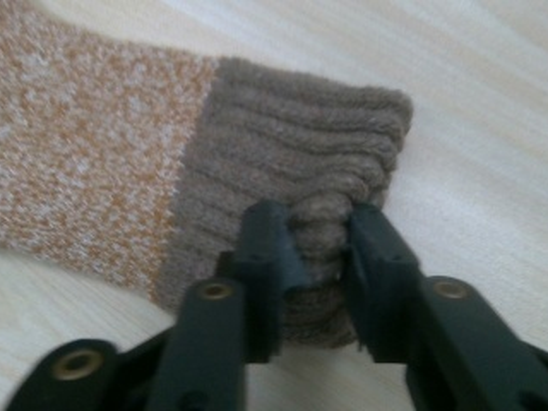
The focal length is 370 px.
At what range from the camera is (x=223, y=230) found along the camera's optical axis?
0.099 m

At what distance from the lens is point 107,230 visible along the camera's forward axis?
0.359 feet

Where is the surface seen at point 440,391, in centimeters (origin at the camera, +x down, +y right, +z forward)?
(3.0, 2.7, 6.1)

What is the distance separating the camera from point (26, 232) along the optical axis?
0.130 m

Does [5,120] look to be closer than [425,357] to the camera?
No

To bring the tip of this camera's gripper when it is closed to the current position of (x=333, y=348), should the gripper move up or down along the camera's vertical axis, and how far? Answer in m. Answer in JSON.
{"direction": "down", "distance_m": 0.035}

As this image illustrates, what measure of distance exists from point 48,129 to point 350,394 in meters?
0.139

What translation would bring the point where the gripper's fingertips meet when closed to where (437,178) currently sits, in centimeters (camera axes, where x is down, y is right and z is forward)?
(-1.5, 4.6, 1.4)

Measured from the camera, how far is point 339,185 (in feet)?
0.299

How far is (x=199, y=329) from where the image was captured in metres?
0.059

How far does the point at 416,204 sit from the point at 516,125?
0.144 feet

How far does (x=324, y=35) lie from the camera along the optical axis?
0.137 m

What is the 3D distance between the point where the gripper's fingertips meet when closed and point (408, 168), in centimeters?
4.4

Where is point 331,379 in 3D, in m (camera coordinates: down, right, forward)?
(0.055, 0.018, 0.118)

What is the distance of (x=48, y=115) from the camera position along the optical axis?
0.136m

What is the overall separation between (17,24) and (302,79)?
11.5cm

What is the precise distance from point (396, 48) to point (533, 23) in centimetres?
4.8

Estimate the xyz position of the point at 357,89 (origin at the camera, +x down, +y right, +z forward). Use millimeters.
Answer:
(-32, 23, 102)

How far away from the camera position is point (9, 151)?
5.30 inches

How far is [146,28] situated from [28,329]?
11.9 centimetres

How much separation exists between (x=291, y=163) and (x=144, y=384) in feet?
0.208

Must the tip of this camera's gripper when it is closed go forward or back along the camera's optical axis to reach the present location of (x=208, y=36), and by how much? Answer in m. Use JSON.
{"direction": "forward", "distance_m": 0.029}

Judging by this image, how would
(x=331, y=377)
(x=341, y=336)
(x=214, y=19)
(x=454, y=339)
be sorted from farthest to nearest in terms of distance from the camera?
(x=214, y=19)
(x=331, y=377)
(x=341, y=336)
(x=454, y=339)

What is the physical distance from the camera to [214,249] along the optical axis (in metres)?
0.098

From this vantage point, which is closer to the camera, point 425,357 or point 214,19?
point 425,357

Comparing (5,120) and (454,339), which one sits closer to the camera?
(454,339)

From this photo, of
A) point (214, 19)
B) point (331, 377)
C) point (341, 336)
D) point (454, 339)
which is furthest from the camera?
point (214, 19)
